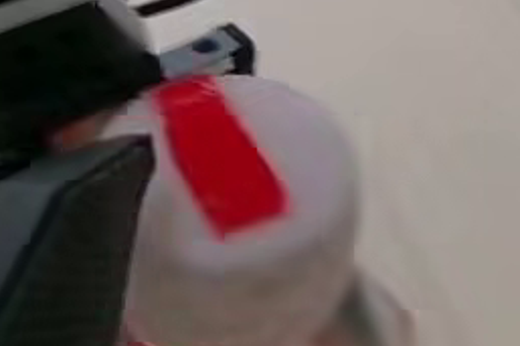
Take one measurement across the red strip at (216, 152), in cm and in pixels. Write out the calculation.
Actual span ≈ 1.3 cm
Edges: (182, 175), (247, 133)
Apparent span = √((247 − 182)² + (175 − 133)²) = 77 px
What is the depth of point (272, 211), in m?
0.121
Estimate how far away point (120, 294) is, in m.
0.089
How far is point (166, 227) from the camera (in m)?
0.117
